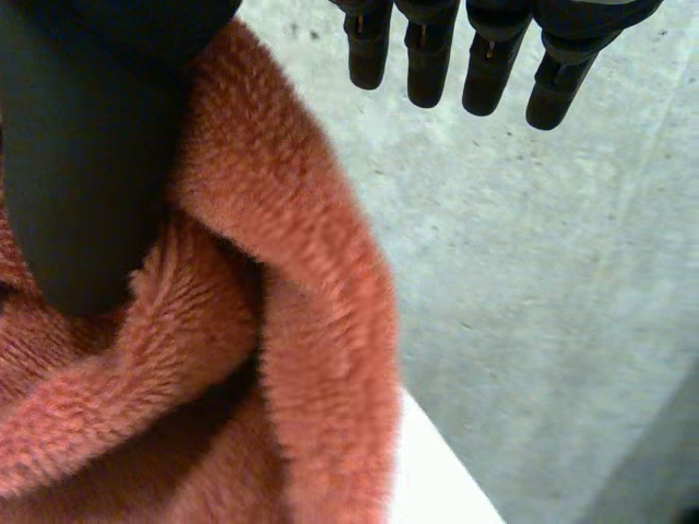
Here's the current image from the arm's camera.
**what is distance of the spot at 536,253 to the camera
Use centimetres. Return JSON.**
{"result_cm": 65.1}

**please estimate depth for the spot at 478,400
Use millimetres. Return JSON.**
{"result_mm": 720}

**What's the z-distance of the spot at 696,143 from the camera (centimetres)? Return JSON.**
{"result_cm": 67.0}

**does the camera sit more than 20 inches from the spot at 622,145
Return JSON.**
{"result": true}

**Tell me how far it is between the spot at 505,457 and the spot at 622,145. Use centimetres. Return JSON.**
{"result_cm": 57.2}

